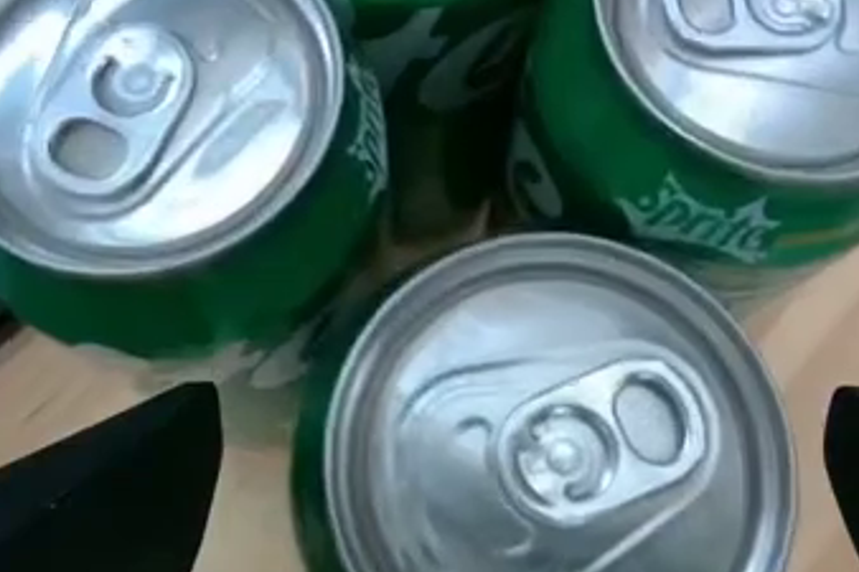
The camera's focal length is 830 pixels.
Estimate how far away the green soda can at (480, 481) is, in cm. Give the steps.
Actual size ~ 5.8 cm
Edges: (293, 481), (794, 481)
Size in pixels = 794 - 293 = 501 px
Distance from the camera = focal length * actual size / size in pixels = 830 * 5.8 / 501 = 9.6 cm
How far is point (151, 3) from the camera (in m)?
0.110
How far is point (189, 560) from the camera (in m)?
0.098
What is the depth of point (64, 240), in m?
0.101
